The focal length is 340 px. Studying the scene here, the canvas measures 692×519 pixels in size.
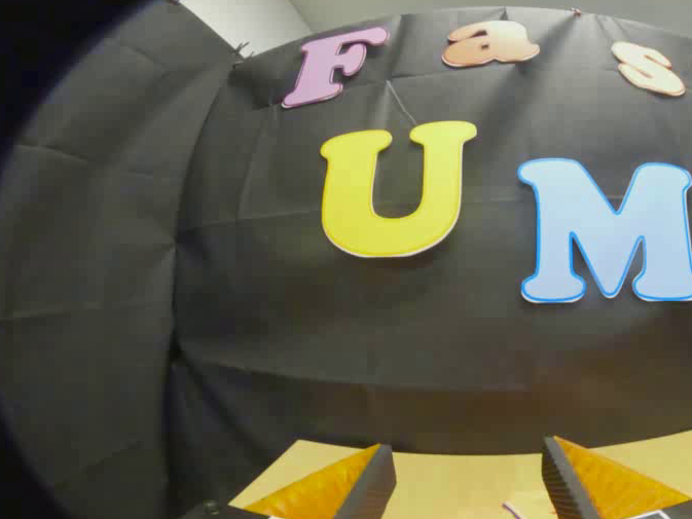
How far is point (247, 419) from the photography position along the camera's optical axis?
2.615 feet

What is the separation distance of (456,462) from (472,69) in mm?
1087

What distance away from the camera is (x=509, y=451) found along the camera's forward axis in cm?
51.6

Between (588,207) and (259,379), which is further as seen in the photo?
(259,379)

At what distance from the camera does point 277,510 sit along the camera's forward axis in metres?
0.081

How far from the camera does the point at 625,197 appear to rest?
0.486 m

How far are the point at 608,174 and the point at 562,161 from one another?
10.8 cm

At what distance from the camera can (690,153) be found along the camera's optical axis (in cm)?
42.3

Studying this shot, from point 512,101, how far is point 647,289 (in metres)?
0.586

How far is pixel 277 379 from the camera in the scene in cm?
75.2

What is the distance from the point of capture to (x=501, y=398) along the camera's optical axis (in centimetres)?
54.0

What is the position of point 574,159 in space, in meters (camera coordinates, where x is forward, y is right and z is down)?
(0.553, 0.459, -0.268)

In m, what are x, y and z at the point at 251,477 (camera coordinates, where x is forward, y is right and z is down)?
(0.795, -0.376, 0.719)

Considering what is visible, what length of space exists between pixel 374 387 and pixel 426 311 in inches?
8.51

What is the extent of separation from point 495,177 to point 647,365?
56.7 centimetres

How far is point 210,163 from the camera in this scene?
3.287 ft

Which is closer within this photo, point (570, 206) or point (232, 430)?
point (570, 206)

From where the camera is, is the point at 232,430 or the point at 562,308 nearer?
the point at 562,308

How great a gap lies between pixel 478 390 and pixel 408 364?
0.155 metres

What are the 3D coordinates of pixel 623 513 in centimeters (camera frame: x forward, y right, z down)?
(4.0, 7.1, 8.4)

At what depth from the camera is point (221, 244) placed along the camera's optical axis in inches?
35.14
